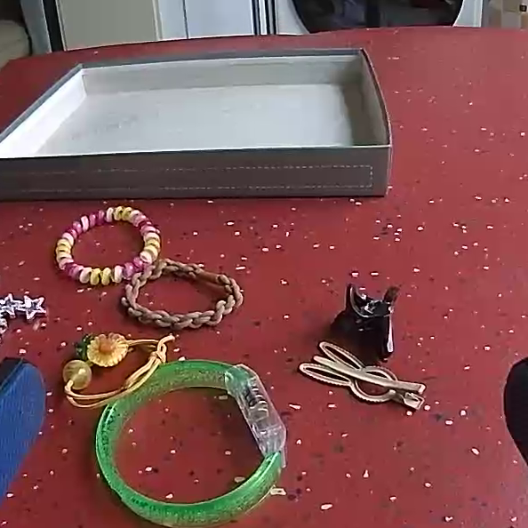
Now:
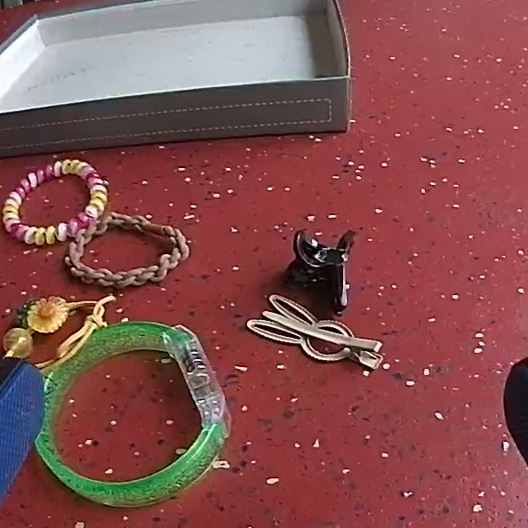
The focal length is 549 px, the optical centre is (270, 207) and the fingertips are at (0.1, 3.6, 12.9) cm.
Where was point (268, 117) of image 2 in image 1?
[312, 180]
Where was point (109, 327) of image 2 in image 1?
[169, 364]
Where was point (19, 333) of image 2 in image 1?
[79, 365]
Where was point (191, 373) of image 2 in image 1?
[251, 408]
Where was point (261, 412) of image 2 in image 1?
[315, 446]
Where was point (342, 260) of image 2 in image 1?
[389, 312]
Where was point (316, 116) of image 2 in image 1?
[358, 181]
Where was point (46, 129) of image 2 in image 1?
[96, 175]
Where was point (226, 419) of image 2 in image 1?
[284, 451]
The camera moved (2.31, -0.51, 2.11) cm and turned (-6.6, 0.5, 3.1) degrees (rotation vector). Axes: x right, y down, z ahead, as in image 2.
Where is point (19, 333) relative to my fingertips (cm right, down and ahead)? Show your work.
Match in image 1: (79, 365)
Lens distortion: too large to triangulate
Estimated depth ≈ 21.2 cm
Right of the camera ≈ -10.7 cm
Down from the camera ≈ 5.4 cm
Offset = (right, down, depth) - fingertips = (-10.7, 5.4, 21.2) - (0.1, 3.6, 12.9) = (-10.8, 1.8, 8.3) cm
Between the fingers? no
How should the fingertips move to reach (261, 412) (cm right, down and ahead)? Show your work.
Match in image 1: (315, 446)
Lens distortion: too large to triangulate
Estimated depth ≈ 19.0 cm
Right of the camera ≈ -0.3 cm
Down from the camera ≈ 7.5 cm
Offset = (right, down, depth) - fingertips = (-0.3, 7.5, 19.0) - (0.1, 3.6, 12.9) = (-0.4, 3.9, 6.1) cm
Between the fingers? no
